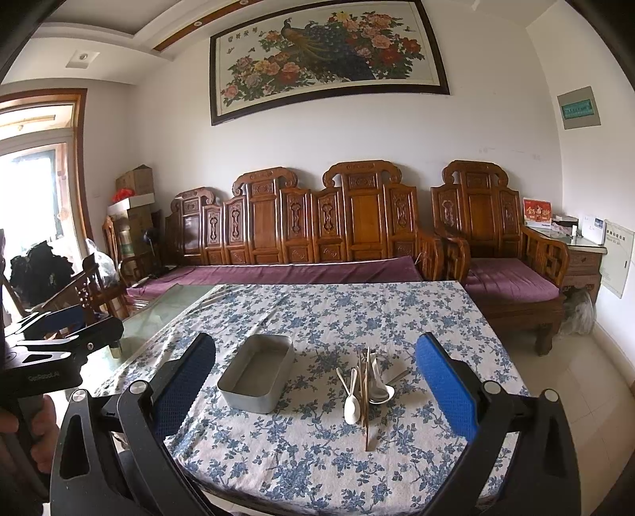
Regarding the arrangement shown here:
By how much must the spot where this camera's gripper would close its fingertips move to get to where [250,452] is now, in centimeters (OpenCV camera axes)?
(-11.6, 28.7, 19.8)

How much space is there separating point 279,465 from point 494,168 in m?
1.87

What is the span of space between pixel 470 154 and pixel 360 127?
0.79 m

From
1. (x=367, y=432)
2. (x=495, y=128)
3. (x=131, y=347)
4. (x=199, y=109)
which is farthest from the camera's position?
(x=199, y=109)

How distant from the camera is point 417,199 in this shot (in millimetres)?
1454

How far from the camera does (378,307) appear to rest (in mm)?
776

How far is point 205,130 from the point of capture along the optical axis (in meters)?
1.65

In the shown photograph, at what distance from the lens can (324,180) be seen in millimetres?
1566

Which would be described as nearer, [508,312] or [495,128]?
[508,312]

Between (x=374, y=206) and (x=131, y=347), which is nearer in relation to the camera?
(x=131, y=347)

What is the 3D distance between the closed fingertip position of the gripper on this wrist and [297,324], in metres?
0.62

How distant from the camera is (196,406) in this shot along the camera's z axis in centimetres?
42.7

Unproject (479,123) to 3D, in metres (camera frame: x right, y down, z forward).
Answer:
(1.131, -1.005, 1.190)

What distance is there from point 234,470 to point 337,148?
170.5 centimetres

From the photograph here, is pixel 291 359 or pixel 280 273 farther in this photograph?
pixel 280 273

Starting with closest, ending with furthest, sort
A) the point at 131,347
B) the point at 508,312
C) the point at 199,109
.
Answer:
1. the point at 131,347
2. the point at 508,312
3. the point at 199,109

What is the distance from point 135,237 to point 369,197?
6.334ft

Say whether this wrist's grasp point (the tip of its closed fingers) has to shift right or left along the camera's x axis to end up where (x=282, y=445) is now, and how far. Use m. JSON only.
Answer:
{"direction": "left", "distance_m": 0.060}

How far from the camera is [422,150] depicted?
54.26 inches

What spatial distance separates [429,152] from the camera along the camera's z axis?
54.02 inches

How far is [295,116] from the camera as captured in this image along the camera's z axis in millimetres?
1492

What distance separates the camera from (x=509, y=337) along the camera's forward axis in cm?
88.7

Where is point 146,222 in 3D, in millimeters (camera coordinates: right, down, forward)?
(-1543, -415, 1810)

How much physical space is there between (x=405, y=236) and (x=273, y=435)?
4.542 feet

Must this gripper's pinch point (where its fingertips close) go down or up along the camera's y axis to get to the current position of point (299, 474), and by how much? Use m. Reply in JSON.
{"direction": "down", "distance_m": 0.293}

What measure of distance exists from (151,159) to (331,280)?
6.956 feet

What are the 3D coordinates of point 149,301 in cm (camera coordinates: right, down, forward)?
(-116.6, 23.4, 141.2)
